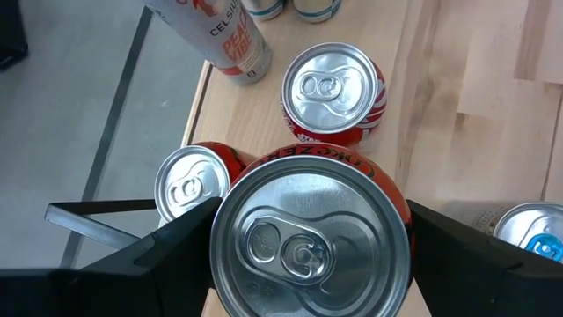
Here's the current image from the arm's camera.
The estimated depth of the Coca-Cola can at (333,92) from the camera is 160 millimeters.
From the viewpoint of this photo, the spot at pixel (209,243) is 86 millimeters away.
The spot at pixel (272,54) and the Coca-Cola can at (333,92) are 173 millimeters apart.
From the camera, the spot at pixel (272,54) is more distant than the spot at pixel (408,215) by 233 millimeters.
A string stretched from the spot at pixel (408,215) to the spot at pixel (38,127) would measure 2158 millimeters.
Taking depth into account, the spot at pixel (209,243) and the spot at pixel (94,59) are 1933 millimeters apart.
